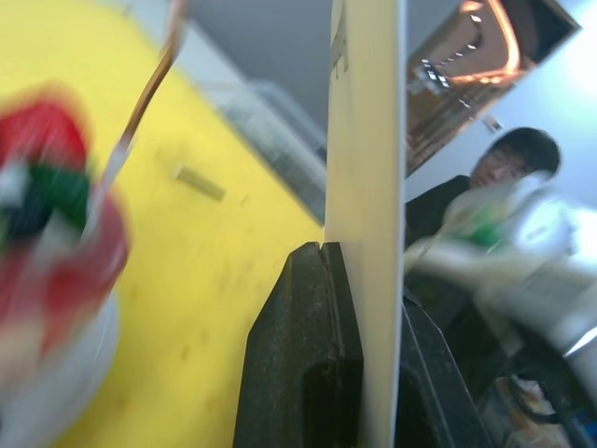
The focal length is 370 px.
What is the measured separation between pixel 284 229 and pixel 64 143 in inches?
10.79

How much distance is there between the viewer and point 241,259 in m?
0.30

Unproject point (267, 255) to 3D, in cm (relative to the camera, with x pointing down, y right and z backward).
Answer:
(3.1, -2.8, -32.9)

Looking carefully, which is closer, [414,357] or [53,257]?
[414,357]

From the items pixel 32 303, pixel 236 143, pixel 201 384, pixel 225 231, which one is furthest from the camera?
pixel 236 143

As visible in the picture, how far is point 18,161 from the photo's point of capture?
0.338 ft

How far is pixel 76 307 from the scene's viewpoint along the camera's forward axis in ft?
0.38

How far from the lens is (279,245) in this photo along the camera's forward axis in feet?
1.16

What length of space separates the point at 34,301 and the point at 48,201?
28 mm

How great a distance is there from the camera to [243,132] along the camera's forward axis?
463 millimetres

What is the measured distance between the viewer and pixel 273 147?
45.5 centimetres

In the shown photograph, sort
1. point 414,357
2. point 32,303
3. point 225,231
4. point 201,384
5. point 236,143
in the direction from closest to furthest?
1. point 414,357
2. point 32,303
3. point 201,384
4. point 225,231
5. point 236,143

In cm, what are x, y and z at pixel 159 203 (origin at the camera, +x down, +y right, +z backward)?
(-1.2, -10.2, -27.1)

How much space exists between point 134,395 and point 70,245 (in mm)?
96

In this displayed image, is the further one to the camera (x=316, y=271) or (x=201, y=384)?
(x=201, y=384)

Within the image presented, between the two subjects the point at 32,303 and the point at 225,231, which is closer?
the point at 32,303

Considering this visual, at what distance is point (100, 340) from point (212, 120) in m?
0.33

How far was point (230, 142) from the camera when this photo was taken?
1.429 feet

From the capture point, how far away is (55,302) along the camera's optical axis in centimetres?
10.8

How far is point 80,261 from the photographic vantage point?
0.375 feet

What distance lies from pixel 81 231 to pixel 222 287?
0.508ft

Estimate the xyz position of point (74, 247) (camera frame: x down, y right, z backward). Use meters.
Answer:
(0.009, -0.069, -0.112)

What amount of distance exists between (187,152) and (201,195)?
55 millimetres
